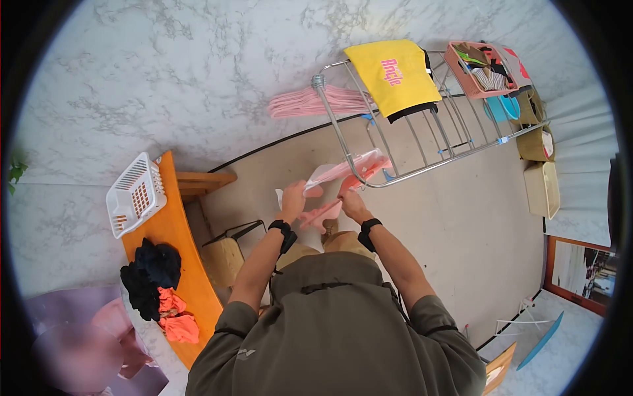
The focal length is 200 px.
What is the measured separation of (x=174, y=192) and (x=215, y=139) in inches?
15.92

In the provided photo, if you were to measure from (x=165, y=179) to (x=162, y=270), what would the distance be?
0.391m

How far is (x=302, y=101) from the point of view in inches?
26.86

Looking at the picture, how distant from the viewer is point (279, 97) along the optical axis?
696 millimetres

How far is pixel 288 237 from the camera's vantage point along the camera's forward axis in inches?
21.70

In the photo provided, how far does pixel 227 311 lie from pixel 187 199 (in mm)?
1280

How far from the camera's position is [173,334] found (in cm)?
59.9

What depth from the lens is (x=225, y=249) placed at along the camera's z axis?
99.6 cm

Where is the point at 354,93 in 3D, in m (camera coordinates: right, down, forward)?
(0.150, -0.433, 0.700)

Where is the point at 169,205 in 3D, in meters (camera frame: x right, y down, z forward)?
(-0.619, 0.006, 0.696)

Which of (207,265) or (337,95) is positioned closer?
(337,95)

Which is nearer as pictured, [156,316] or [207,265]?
[156,316]

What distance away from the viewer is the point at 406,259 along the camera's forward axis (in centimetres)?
39.4

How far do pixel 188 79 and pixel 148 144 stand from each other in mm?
420

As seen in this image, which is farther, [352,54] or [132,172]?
[132,172]

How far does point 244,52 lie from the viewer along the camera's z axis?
467mm

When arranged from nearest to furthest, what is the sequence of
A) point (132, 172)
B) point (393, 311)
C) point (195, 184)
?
point (393, 311) → point (132, 172) → point (195, 184)

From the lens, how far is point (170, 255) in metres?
0.714

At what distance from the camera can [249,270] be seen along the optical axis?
38.7cm

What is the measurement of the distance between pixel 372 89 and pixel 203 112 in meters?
0.655

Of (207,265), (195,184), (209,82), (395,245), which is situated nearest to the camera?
(395,245)

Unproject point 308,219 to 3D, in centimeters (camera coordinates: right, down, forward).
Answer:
(-2.7, 5.6, 74.6)

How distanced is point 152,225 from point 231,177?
2.409 feet
